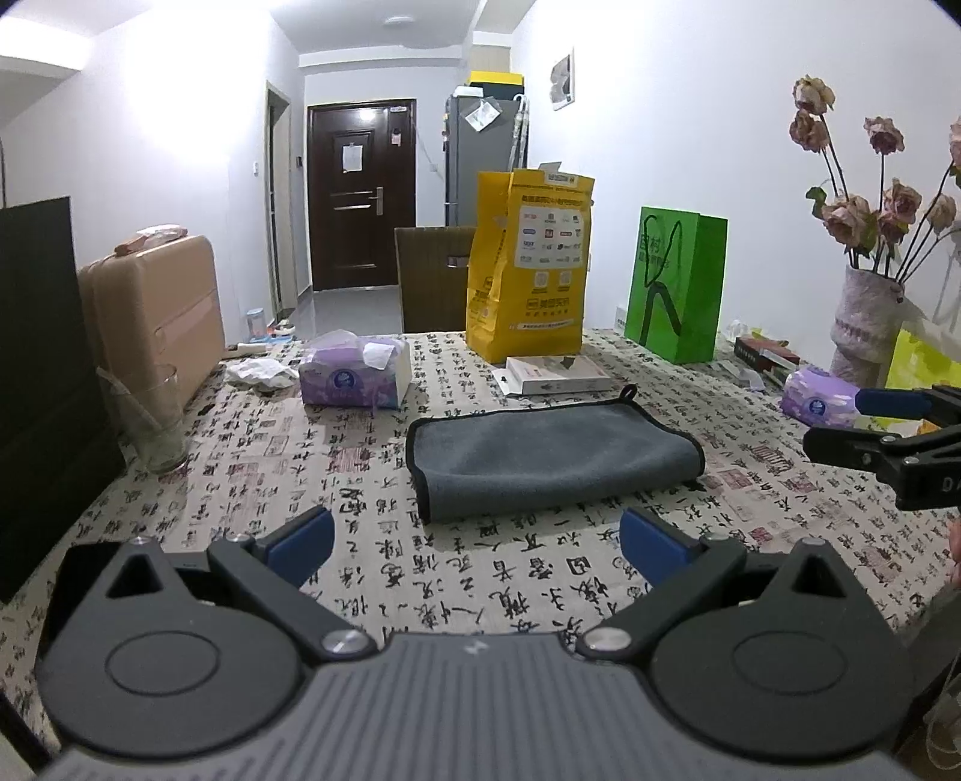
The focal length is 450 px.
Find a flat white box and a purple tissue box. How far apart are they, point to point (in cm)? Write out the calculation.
Flat white box: pixel (556, 372), depth: about 63.4 cm
Purple tissue box: pixel (355, 372), depth: about 54.6 cm
Gap across the image: about 26.5 cm
Depth gap = 63.4 - 54.6 = 8.8 cm
Straight-line distance = sqrt(gap across the image^2 + depth gap^2) = sqrt(26.5^2 + 8.8^2) = 27.9 cm
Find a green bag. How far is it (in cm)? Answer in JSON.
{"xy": [676, 285], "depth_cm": 71.5}
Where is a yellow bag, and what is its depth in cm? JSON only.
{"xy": [529, 264], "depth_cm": 64.3}
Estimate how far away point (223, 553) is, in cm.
8.0
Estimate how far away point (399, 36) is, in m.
3.221
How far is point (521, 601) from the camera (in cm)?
30.2
